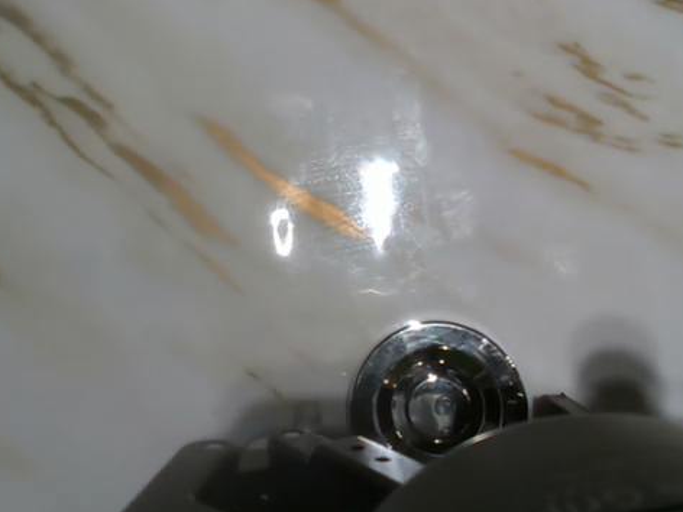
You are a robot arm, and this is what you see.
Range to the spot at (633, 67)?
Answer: 22.3 centimetres.
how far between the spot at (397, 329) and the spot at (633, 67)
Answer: 11.8 centimetres.
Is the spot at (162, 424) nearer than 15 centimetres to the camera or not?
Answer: No.
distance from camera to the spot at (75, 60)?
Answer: 21.9 centimetres.
